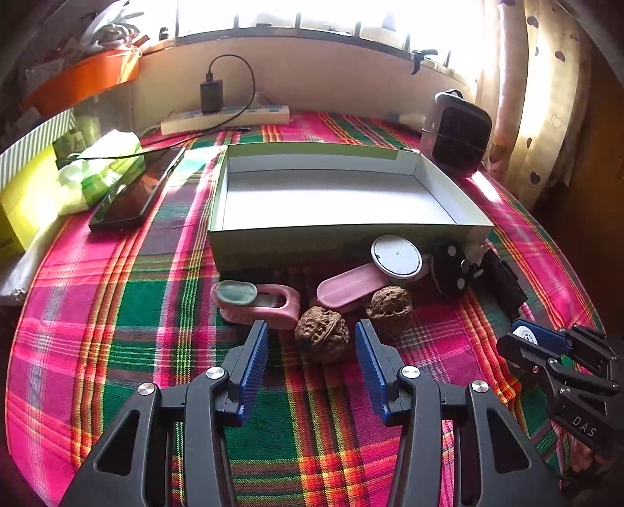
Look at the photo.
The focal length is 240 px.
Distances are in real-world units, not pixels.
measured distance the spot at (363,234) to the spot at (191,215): 147 mm
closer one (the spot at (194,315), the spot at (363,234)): the spot at (194,315)
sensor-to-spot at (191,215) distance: 191 mm
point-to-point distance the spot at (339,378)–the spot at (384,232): 96 mm
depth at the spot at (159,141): 323 mm
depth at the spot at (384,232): 155 mm
